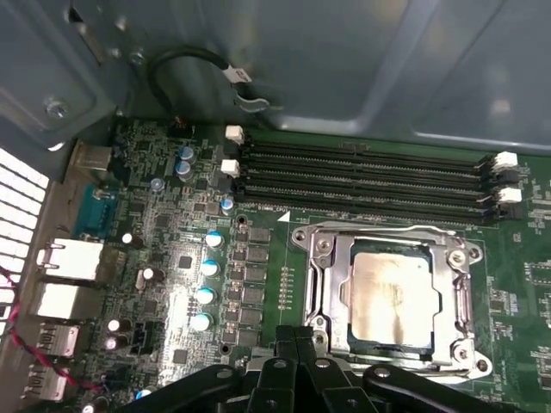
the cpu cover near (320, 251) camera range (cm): 17.6
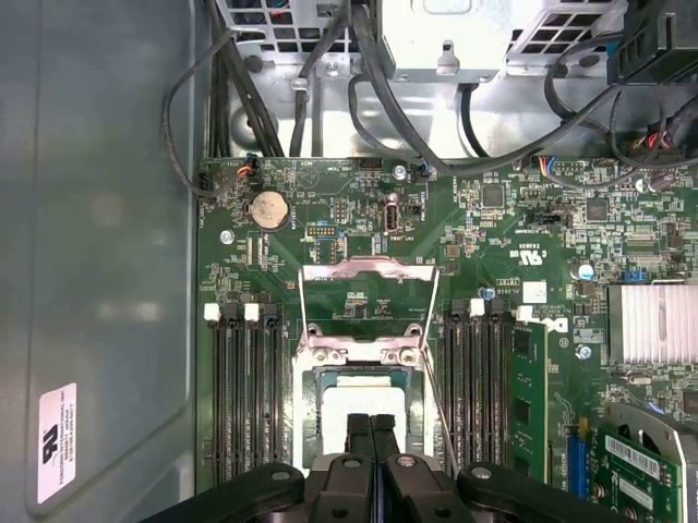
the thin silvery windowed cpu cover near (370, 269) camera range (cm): 23.2
